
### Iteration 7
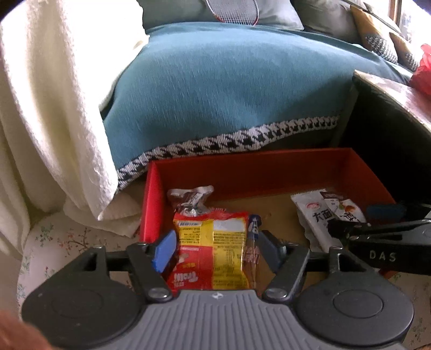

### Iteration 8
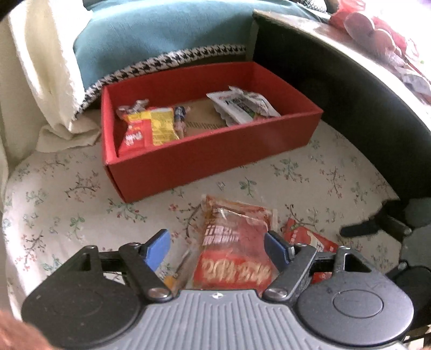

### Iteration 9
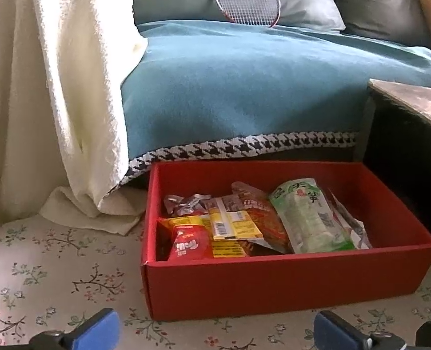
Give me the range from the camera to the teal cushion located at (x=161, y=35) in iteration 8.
About 24.3 cm.
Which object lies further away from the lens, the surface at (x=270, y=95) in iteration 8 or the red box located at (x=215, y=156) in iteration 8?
I'd go with the surface at (x=270, y=95) in iteration 8.
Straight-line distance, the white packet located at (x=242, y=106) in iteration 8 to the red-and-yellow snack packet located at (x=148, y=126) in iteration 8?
About 15.1 cm apart.
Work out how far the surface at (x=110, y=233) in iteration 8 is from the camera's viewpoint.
That's 19.7 cm.
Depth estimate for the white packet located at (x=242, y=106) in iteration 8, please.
About 29.7 cm.
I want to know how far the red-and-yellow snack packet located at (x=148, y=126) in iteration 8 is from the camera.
It's roughly 22.9 cm from the lens.
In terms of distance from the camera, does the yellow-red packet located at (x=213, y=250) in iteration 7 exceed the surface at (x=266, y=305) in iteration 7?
yes
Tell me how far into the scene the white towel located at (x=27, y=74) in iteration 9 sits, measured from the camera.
That's 29.4 cm.
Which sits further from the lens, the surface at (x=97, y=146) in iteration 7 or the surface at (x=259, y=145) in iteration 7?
That's the surface at (x=259, y=145) in iteration 7.
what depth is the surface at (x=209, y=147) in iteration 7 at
Its depth is about 21.7 cm.
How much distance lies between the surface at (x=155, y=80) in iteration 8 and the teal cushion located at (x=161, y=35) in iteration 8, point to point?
Around 7.9 cm.
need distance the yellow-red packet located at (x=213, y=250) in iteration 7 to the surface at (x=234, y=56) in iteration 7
Straight line: 20.8 cm.
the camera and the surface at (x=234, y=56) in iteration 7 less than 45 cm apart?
yes
